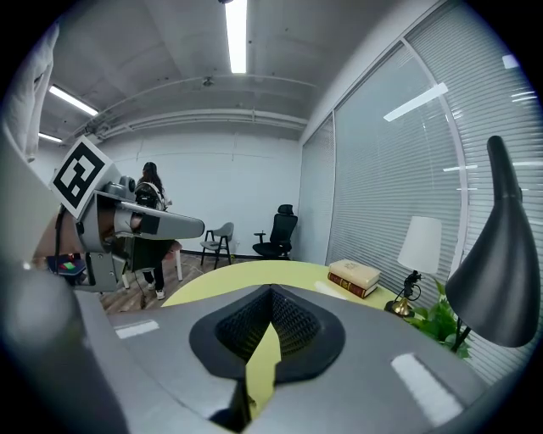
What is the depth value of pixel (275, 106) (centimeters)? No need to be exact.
216 centimeters
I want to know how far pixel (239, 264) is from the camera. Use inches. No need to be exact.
29 inches
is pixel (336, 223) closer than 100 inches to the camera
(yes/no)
yes
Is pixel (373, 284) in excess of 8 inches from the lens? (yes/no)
yes
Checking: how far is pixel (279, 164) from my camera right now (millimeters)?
2421 millimeters
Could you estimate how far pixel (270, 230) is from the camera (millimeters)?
2509 millimeters
